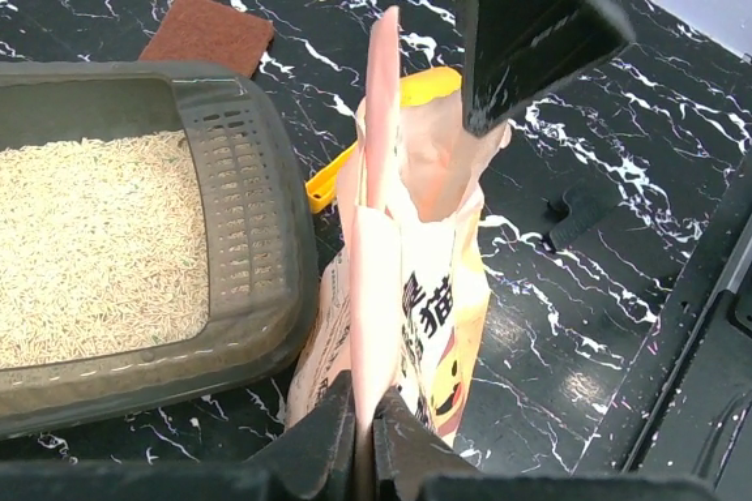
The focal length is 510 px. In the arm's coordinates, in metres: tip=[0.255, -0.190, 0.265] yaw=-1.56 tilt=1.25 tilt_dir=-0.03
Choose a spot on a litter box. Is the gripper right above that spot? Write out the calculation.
Litter box: pixel (16, 110)
Spot straight below the gripper: (363, 383)
Gap right in the picture ≈ -0.247 m
Gap up in the picture ≈ 0.249 m
Picture right, in the arm's axes = (cos(yaw), sin(yaw)) = (cos(-1.56), sin(-1.56)) = (0.011, -1.000)
Picture up, in the arm's axes = (-sin(yaw), cos(yaw)) = (1.000, 0.011)
Move = gap right · picture right + gap up · picture up = -0.247 · (0.011, -1.000) + 0.249 · (1.000, 0.011) = (0.246, 0.250) m
New position = tip + move = (0.255, -0.190) + (0.246, 0.250) = (0.501, 0.060) m
Distance to move = √(0.246² + 0.250²) = 0.351 m
Lined up (within 0.02 m)? 0.351 ≥ 0.02, so no
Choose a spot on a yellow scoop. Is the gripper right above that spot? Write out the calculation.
Yellow scoop: pixel (430, 84)
Spot straight below the gripper: (363, 383)
Gap right in the picture ≈ 0.082 m
Gap up in the picture ≈ 0.344 m
Picture right, in the arm's axes = (cos(yaw), sin(yaw)) = (cos(-1.56), sin(-1.56)) = (0.011, -1.000)
Picture up, in the arm's axes = (-sin(yaw), cos(yaw)) = (1.000, 0.011)
Move = gap right · picture right + gap up · picture up = 0.082 · (0.011, -1.000) + 0.344 · (1.000, 0.011) = (0.345, -0.078) m
New position = tip + move = (0.255, -0.190) + (0.345, -0.078) = (0.600, -0.268) m
Distance to move = √(0.345² + (-0.078)²) = 0.354 m
Lined up (within 0.02 m)? 0.354 ≥ 0.02, so no
